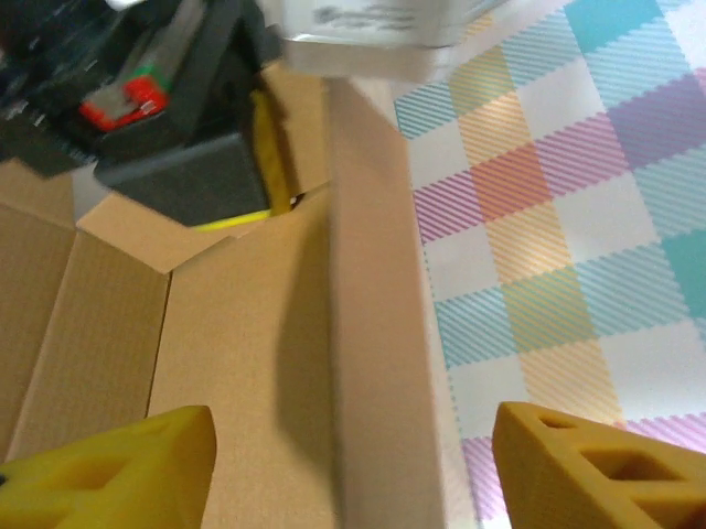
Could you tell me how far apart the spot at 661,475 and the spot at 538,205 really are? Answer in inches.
20.7 in
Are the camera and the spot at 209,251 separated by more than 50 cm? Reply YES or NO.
NO
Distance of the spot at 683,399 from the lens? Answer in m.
0.420 m
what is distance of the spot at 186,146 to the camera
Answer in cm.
12.5 cm
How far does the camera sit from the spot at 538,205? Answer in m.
0.543 m
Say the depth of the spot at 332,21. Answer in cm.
9.0 cm
